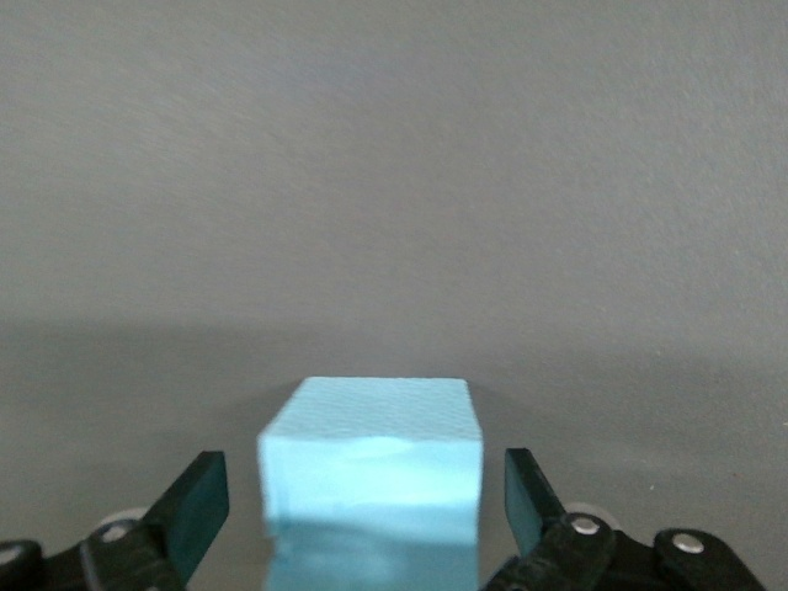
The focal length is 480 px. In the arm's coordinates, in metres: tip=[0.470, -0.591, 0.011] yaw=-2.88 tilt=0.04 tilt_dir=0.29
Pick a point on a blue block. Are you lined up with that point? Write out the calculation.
Blue block: pixel (371, 461)
Where the gripper would land: (367, 481)
Offset right in the picture ~ 0.004 m
Offset up in the picture ~ 0.021 m
Picture right, in the arm's axes = (cos(yaw), sin(yaw)) = (cos(-2.88), sin(-2.88)) = (-0.966, -0.259)
Picture up, in the arm's axes = (-sin(yaw), cos(yaw)) = (0.259, -0.966)
Move = offset right * picture right + offset up * picture up = 0.004 * (-0.966, -0.259) + 0.021 * (0.259, -0.966) = (0.002, -0.021) m
Target = tip + move = (0.470, -0.591) + (0.002, -0.021) = (0.472, -0.612) m
Length of the move = sqrt(0.002**2 + (-0.021)**2) = 0.021 m
Lined up (within 0.02 m)? 0.021 >= 0.02, so no
